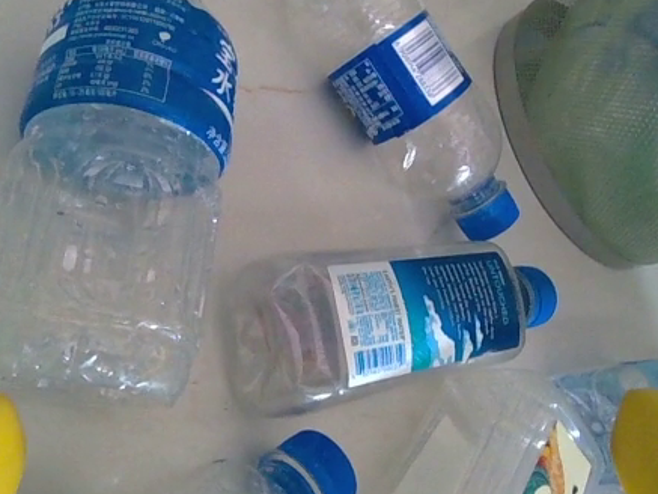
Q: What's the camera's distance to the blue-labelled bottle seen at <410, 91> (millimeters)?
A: 262
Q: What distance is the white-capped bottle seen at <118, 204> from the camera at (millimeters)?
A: 153
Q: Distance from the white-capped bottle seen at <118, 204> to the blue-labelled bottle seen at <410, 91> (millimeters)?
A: 154
